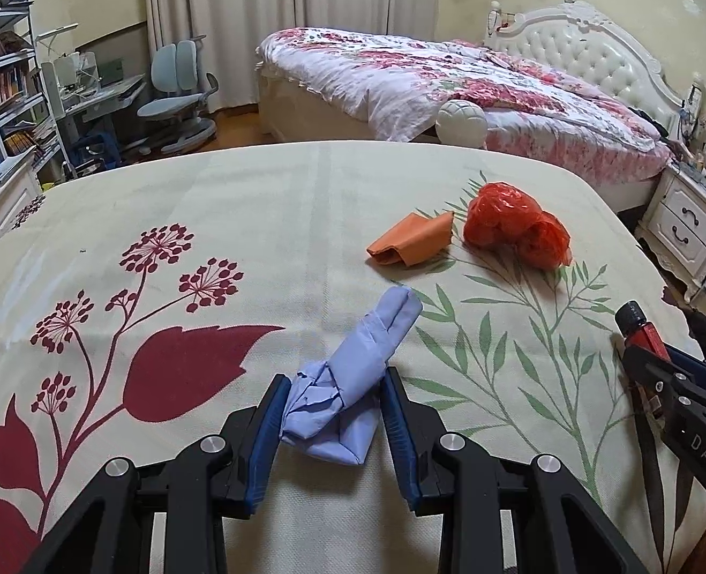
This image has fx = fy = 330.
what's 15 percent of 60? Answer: 15 percent of 60 is 9.
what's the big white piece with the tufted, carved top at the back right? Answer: It's the headboard of the bed.
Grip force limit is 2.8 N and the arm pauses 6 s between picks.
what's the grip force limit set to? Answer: 2.8 N
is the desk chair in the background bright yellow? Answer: No, it's grey-blue.
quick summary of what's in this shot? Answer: A gripper's two jaws are around a piece of folded paper on a plant-patterned cloth, with an orange piece and a red crumpled bundle farther back and a bedroom behind.
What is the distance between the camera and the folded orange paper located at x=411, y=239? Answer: 18.4 cm
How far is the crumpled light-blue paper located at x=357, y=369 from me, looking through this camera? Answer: 11.3 cm
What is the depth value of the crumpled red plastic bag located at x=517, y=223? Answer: 17.9 cm
